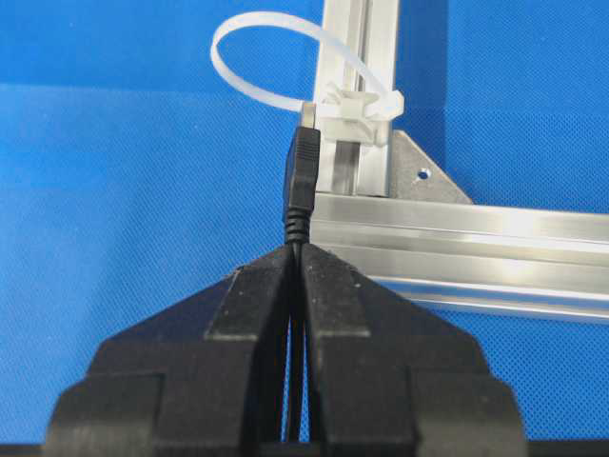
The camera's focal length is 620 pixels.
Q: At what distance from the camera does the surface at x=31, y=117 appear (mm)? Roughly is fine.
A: 262
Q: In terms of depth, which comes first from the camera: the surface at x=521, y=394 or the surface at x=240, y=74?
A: surface at x=521, y=394
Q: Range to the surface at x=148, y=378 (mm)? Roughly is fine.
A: 72
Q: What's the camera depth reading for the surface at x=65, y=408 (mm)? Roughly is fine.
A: 68
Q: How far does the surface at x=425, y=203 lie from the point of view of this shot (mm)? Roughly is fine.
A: 205
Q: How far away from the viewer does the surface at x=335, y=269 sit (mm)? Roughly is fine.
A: 123
